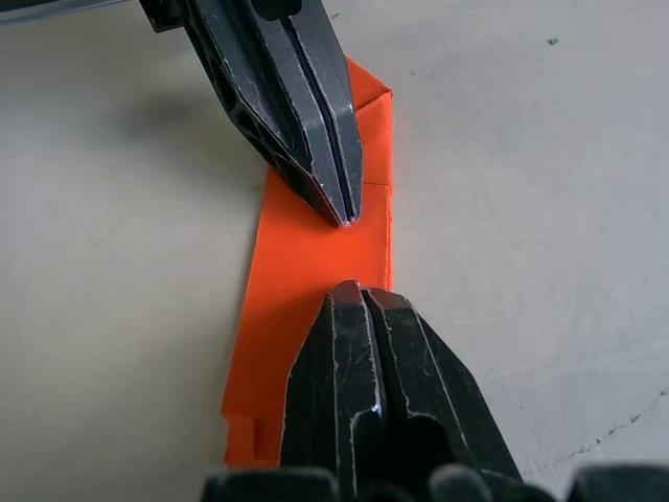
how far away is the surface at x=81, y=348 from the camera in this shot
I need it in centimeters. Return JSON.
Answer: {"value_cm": 9.8}
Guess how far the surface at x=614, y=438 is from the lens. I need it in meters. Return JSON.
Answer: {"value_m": 0.095}
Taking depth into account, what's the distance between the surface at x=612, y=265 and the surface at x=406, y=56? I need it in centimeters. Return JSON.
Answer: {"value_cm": 9.3}
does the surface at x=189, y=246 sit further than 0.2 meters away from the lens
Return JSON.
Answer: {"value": false}
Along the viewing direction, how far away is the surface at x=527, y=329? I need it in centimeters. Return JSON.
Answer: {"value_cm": 10.5}
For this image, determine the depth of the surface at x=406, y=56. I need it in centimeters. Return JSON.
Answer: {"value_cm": 14.2}
